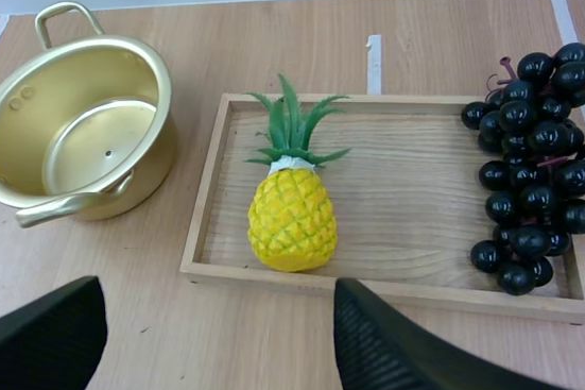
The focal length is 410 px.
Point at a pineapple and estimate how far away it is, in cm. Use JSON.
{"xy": [291, 219], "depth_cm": 25.0}
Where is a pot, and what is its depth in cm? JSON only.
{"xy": [74, 136], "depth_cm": 39.2}
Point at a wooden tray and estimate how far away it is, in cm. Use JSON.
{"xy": [407, 195], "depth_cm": 30.6}
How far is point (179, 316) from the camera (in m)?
0.30
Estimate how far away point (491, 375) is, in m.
0.06
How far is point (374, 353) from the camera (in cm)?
8.4
